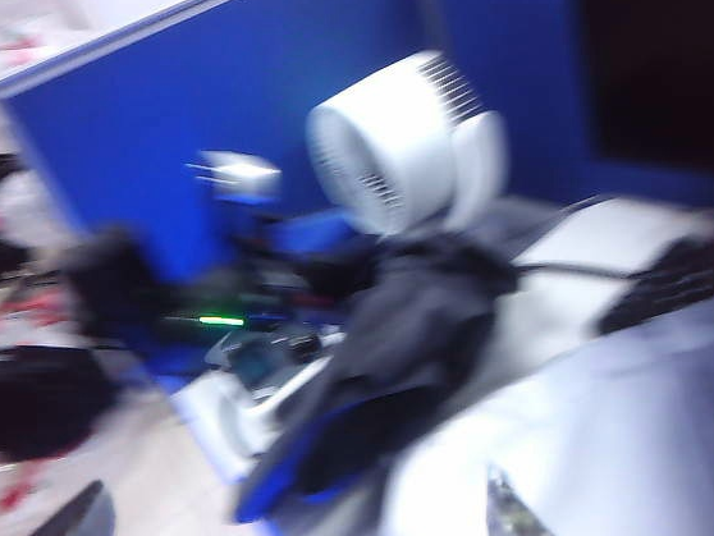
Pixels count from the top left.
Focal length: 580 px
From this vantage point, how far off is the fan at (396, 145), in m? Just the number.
0.667
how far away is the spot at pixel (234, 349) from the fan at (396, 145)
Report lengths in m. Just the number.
0.348
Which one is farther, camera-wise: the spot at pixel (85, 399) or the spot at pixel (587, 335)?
spot at pixel (587, 335)
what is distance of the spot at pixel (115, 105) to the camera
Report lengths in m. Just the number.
0.698
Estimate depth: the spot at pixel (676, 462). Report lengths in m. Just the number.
0.345
